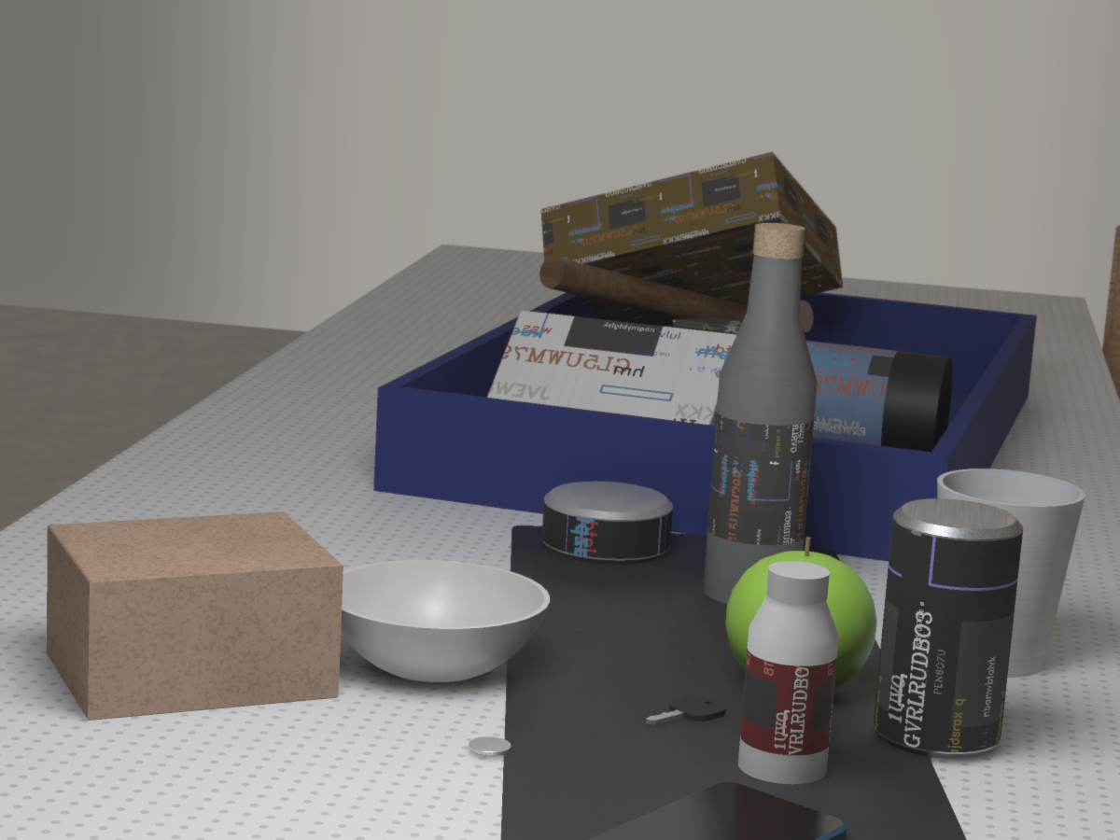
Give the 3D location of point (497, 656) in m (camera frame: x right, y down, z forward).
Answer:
(-0.034, 0.126, 1.226)

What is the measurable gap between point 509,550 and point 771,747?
16.10 inches

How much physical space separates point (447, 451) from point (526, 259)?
1100 millimetres

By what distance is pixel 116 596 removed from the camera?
1.150 m

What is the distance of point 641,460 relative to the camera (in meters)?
1.564

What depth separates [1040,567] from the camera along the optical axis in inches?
50.72

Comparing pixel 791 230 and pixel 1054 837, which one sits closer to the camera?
pixel 1054 837

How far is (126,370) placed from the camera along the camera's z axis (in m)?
5.410

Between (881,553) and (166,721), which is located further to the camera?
(881,553)

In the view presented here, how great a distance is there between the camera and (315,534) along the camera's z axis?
4.961 feet

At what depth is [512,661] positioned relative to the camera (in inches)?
50.47

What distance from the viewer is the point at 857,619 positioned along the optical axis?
122.7 cm

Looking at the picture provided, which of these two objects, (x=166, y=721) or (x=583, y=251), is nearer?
(x=166, y=721)

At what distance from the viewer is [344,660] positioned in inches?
50.08

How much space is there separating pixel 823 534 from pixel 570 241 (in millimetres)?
434

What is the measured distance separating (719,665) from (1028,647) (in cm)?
17.7

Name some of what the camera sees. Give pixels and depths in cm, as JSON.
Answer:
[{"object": "can", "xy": [607, 523], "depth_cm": 146.7}]

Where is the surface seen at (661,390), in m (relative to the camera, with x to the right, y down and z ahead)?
(0.072, -0.021, 1.635)
